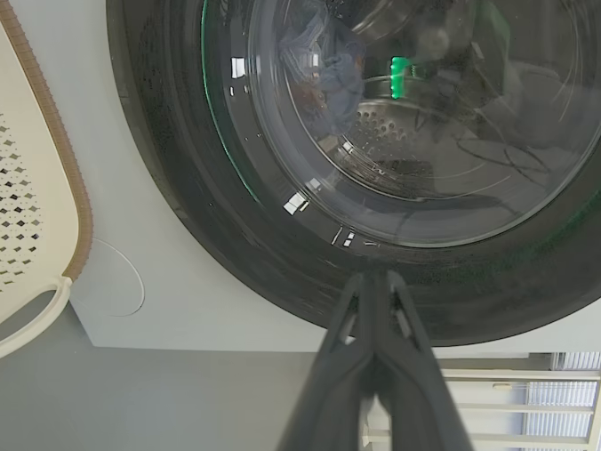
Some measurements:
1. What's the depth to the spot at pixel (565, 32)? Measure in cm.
29.1
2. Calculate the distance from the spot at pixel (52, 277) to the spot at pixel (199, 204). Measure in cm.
14.4
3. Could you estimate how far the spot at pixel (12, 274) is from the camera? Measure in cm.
42.0
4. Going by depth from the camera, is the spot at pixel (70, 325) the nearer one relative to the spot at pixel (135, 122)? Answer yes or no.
no
